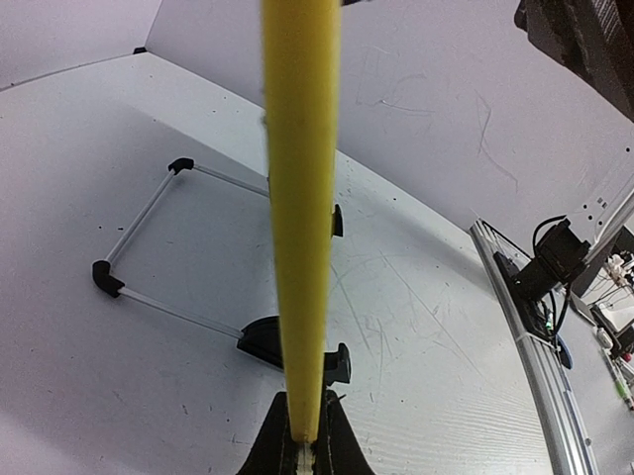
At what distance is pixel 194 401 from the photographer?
16.0 cm

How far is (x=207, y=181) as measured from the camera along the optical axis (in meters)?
0.316

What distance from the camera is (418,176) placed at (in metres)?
0.606

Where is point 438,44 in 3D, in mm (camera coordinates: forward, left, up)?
(480, -218, 316)

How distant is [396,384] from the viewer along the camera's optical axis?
0.791 ft

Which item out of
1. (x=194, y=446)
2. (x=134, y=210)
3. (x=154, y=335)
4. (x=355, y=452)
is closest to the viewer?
(x=355, y=452)

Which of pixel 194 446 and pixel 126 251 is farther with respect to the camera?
pixel 126 251

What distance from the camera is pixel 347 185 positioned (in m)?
0.482

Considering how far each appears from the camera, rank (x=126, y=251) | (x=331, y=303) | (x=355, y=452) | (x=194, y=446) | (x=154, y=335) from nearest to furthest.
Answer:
1. (x=355, y=452)
2. (x=194, y=446)
3. (x=154, y=335)
4. (x=126, y=251)
5. (x=331, y=303)

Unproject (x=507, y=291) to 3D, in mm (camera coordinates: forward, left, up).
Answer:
(475, -321, -97)

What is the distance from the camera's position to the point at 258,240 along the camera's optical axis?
0.290 metres

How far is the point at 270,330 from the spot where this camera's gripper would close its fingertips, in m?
0.100

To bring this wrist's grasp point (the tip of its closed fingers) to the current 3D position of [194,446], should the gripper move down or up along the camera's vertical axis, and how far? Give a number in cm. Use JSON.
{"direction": "down", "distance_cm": 5.7}

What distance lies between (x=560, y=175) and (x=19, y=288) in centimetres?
82.1

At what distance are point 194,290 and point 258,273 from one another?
5.8 cm

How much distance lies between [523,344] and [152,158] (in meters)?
0.517

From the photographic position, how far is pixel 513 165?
0.568 m

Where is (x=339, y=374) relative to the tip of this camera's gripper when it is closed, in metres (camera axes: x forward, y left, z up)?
(0.104, -0.019, -0.038)

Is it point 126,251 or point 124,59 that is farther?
point 124,59

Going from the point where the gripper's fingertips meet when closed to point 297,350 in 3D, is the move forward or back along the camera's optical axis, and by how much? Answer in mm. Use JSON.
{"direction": "back", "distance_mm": 42}

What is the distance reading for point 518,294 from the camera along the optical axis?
469mm

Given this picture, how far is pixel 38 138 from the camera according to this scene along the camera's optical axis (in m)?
0.232

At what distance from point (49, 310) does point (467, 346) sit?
37.7cm

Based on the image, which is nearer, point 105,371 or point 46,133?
point 105,371

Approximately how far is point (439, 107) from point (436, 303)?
0.356m

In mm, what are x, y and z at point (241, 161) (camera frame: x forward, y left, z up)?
(378, 78, 80)

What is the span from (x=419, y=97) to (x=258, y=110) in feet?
0.913
